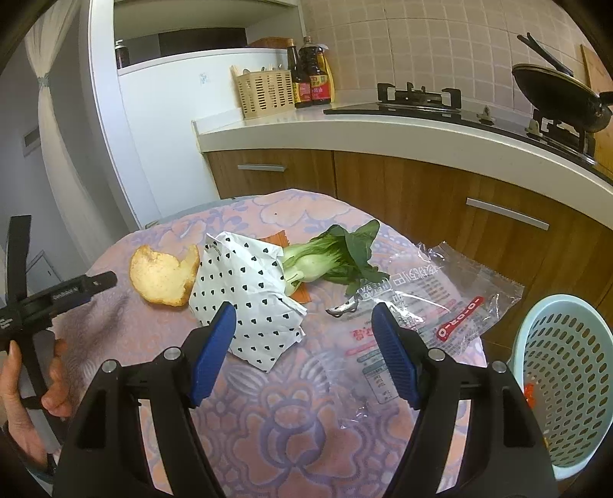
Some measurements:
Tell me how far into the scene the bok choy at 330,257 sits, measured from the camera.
7.7 inches.
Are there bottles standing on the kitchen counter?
Yes, beside the woven basket.
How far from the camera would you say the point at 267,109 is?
23.8 inches.
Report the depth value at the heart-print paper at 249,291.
5.6 inches.
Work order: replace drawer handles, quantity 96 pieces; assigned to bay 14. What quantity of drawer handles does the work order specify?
96 pieces.
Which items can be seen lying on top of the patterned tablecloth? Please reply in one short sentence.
A leafy green vegetable, a white cloth or paper with a dark print, a clear printed plastic bag and a yellowish-brown piece of what appears to be food are visible.
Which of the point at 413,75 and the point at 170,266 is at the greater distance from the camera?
The point at 413,75.
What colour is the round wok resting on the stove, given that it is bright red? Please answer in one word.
Black.
